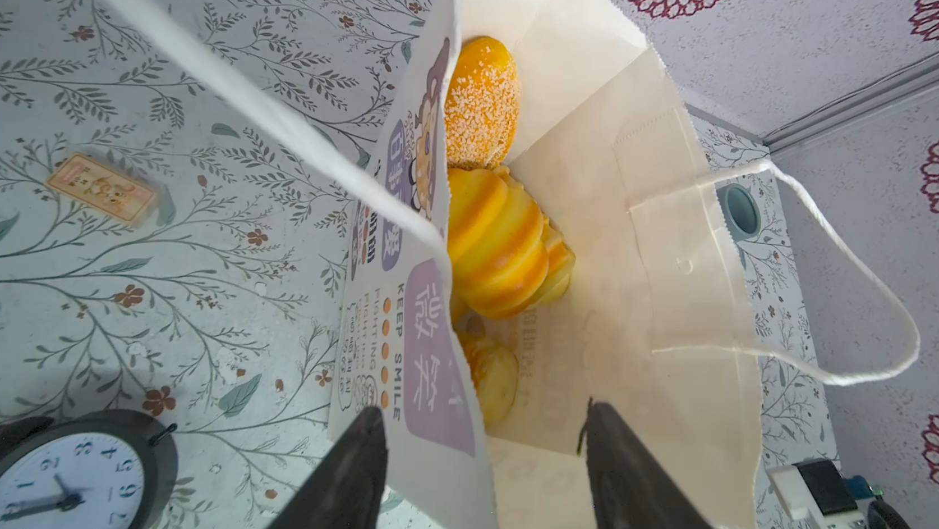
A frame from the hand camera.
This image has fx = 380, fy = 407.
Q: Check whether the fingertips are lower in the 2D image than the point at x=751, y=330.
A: Yes.
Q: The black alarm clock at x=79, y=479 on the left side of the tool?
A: Yes
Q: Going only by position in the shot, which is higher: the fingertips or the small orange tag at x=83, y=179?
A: In the shot, the small orange tag at x=83, y=179 appears higher than the fingertips.
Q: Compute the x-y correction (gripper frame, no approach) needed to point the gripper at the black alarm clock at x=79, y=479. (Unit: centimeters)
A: To line the gripper up with the black alarm clock at x=79, y=479 in its own frame, it should move 24.7 centimeters to the left and 15.1 centimeters down.
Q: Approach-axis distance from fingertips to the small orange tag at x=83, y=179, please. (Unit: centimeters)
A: The small orange tag at x=83, y=179 is 20.3 centimeters ahead.
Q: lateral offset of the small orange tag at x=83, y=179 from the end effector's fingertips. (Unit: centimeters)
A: For the small orange tag at x=83, y=179: 30.1 centimeters to the left.
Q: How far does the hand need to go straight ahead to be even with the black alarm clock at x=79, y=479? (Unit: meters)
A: Around 0.076 meters to go.
